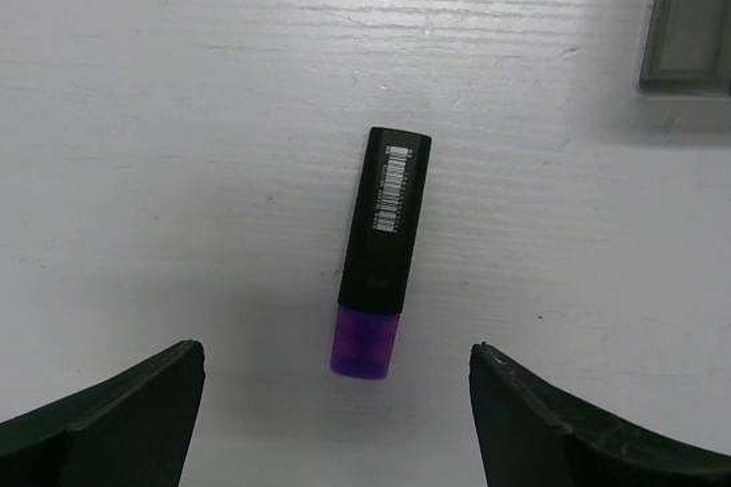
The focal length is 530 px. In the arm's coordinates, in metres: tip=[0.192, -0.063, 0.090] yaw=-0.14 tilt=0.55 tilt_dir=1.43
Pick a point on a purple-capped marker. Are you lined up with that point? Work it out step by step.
Purple-capped marker: pixel (378, 254)
Where the gripper would land: (340, 279)
Gap right in the picture ≈ 0.016 m
Gap up in the picture ≈ 0.011 m
Picture right, in the arm's axes = (cos(yaw), sin(yaw)) = (cos(-0.14), sin(-0.14)) = (0.990, -0.140)
Picture up, in the arm's axes = (-sin(yaw), cos(yaw)) = (0.140, 0.990)
Move = gap right × picture right + gap up × picture up = 0.016 × (0.990, -0.140) + 0.011 × (0.140, 0.990) = (0.017, 0.009) m
Goal = tip + move = (0.192, -0.063) + (0.017, 0.009) = (0.209, -0.054) m
Length of the move = √(0.017² + 0.009²) = 0.019 m
Lined up (within 0.02 m)? 0.019 < 0.02, so yes
